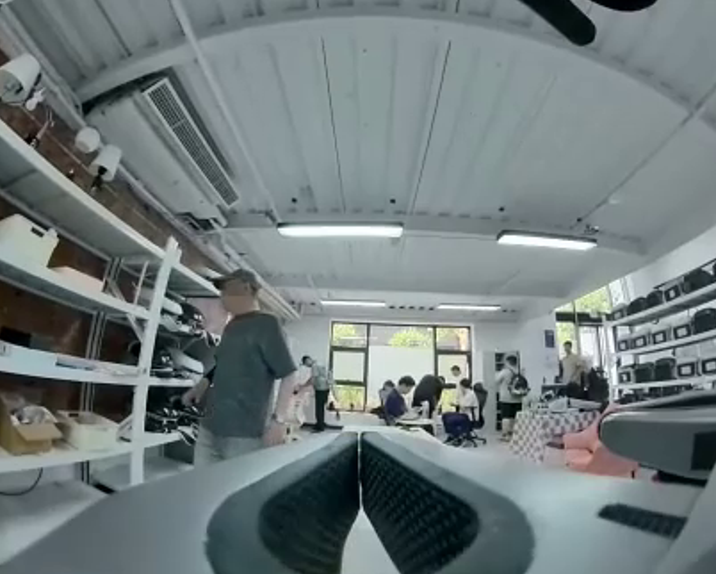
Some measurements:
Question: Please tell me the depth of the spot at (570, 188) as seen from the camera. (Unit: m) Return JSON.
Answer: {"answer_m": 2.10}

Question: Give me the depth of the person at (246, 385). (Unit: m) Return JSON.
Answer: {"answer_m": 1.18}

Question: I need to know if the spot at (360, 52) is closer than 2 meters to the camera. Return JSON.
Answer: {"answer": true}

